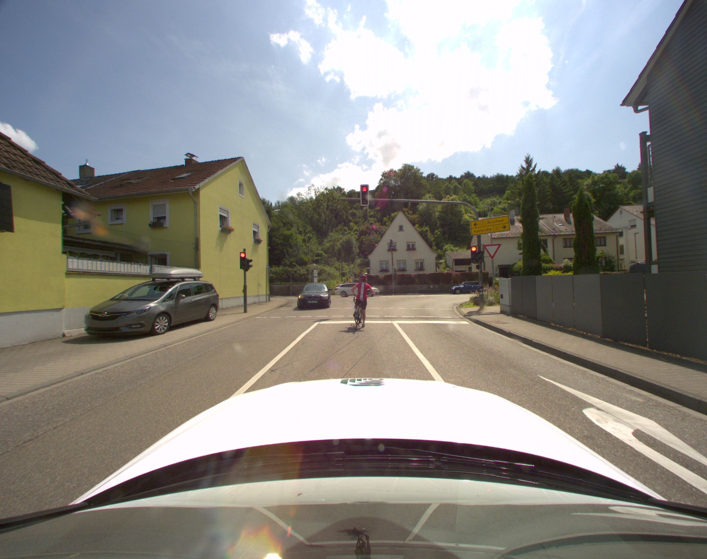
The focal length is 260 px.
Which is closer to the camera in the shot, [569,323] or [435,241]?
[569,323]

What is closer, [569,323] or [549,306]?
[569,323]

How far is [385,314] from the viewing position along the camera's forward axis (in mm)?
11526

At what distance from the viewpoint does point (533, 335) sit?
648 centimetres

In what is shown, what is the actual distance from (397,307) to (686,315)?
10.4 meters

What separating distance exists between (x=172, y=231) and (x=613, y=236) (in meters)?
49.6

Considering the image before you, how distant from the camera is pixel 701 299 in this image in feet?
13.9

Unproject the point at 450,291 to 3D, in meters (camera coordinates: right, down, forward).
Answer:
(10.32, 1.54, 29.57)

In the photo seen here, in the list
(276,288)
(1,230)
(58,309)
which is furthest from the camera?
(276,288)

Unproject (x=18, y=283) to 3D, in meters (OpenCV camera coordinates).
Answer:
(-8.43, 0.13, 6.56)

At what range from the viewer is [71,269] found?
307 inches

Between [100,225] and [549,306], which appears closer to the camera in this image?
[549,306]

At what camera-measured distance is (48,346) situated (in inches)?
261

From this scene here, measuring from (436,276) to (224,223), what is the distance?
24.7m

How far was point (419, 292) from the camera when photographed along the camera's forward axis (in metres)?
33.1

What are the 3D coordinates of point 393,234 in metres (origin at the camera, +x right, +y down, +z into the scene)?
(5.20, -6.35, 39.07)

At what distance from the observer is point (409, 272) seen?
38.7 m

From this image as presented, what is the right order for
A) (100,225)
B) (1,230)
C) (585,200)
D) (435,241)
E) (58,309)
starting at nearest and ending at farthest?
(1,230) < (58,309) < (585,200) < (100,225) < (435,241)

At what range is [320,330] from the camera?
8.17 metres

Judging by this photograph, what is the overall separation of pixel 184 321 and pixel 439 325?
8.64m

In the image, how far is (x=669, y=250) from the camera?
7.44 metres

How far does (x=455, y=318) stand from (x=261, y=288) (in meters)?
14.8

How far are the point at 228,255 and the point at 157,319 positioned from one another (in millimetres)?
8420
